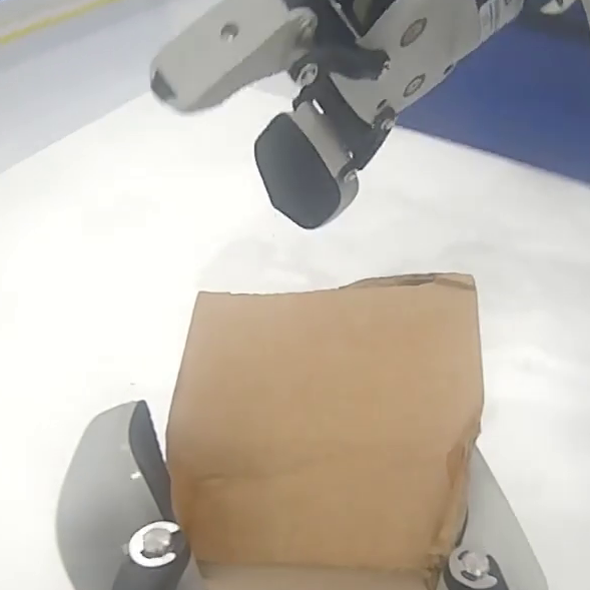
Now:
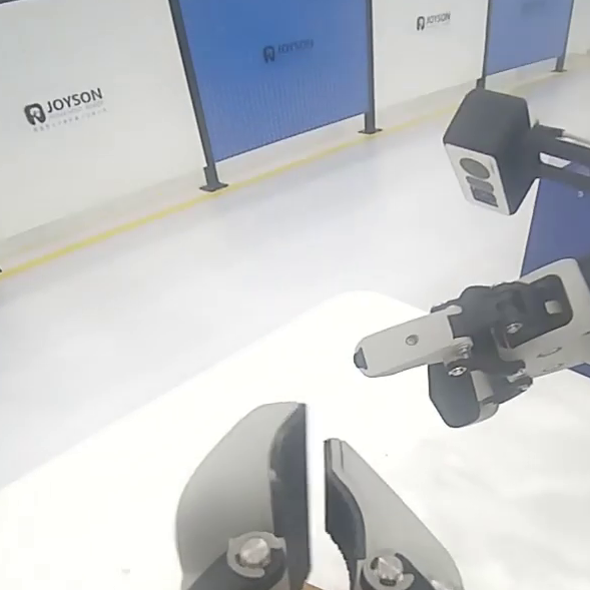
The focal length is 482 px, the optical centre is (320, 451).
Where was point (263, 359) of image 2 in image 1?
[83, 152]
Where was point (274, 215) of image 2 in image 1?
[52, 75]
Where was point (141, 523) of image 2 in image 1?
out of view
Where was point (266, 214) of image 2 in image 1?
[42, 74]
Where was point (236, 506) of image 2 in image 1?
moved
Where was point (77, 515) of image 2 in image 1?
out of view
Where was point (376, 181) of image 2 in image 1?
[171, 34]
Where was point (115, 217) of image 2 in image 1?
out of view
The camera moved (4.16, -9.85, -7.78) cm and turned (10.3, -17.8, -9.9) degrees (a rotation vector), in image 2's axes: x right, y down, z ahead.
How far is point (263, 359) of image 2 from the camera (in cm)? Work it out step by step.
In image 1: (83, 152)
Lens distortion: too large to triangulate
Depth ≈ 59.3 cm
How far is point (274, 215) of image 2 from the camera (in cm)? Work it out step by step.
In image 1: (52, 75)
Lens distortion: too large to triangulate
Depth ≈ 272.0 cm
